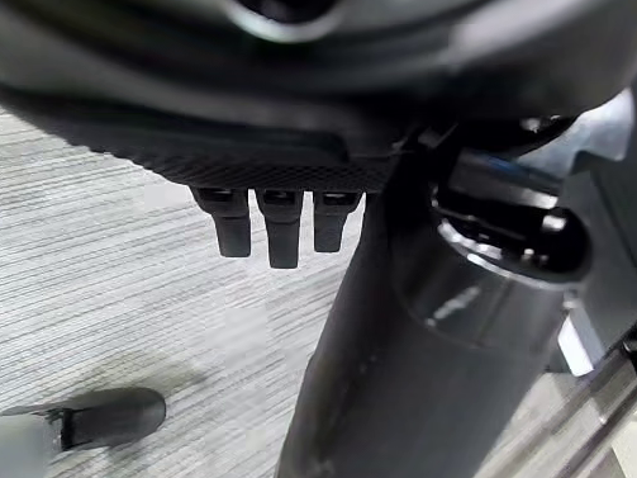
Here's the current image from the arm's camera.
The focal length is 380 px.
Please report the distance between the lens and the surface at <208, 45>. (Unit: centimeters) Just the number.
4.9
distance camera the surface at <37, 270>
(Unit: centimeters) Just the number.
52.5
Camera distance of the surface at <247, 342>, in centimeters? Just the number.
60.1
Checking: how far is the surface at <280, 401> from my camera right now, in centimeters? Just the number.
59.6
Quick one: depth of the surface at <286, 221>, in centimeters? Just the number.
15.9
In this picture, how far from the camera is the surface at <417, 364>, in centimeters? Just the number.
5.9
